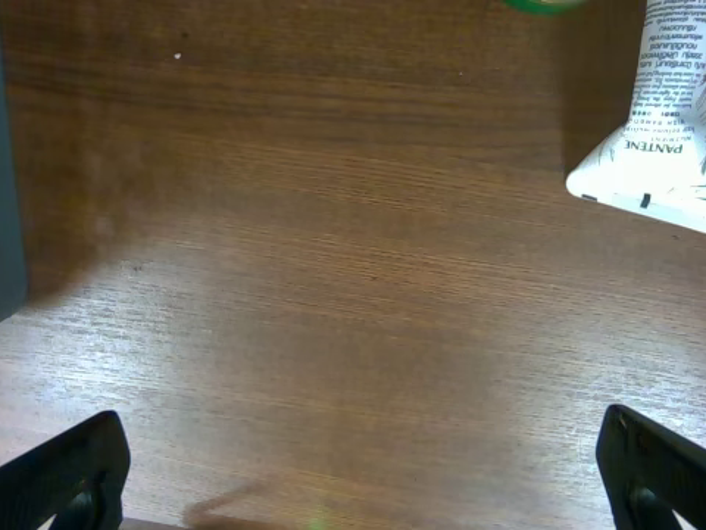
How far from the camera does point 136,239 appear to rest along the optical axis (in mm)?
291

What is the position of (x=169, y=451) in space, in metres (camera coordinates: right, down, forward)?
(-0.129, 0.131, 0.339)

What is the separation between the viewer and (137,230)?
0.289m

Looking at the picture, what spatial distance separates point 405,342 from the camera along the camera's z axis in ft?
0.954

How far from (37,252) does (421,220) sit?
23.9 cm

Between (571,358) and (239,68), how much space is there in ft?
0.819

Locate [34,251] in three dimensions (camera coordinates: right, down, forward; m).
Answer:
(-0.199, -0.009, 0.302)

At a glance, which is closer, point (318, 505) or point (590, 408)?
point (590, 408)

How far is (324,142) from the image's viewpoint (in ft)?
0.850

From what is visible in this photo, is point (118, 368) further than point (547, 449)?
Yes

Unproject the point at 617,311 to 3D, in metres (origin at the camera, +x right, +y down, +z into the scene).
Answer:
(0.151, 0.027, 0.268)

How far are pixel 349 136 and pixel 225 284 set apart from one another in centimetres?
11.7

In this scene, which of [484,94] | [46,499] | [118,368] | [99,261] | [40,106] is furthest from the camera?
[118,368]

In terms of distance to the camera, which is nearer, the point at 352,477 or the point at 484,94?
the point at 484,94

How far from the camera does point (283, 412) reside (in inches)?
12.49

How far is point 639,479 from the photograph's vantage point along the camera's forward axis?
7.7 centimetres

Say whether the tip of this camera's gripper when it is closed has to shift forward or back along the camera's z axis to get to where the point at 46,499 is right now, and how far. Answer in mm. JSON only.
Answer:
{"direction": "back", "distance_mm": 18}

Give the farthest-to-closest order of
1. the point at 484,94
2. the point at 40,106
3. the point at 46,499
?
the point at 40,106, the point at 484,94, the point at 46,499

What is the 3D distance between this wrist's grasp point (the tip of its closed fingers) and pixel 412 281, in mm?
187

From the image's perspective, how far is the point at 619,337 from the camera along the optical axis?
272 millimetres

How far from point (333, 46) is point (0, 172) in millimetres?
198

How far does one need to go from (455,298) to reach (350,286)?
2.42 inches

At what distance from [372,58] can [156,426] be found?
27.7cm

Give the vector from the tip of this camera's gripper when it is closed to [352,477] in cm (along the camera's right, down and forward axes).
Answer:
(-0.2, 11.2, 23.2)

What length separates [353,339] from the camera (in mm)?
294

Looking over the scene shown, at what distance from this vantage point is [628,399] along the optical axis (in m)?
0.284

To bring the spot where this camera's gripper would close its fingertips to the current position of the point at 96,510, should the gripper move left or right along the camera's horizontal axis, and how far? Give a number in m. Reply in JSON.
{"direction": "left", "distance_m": 0.049}
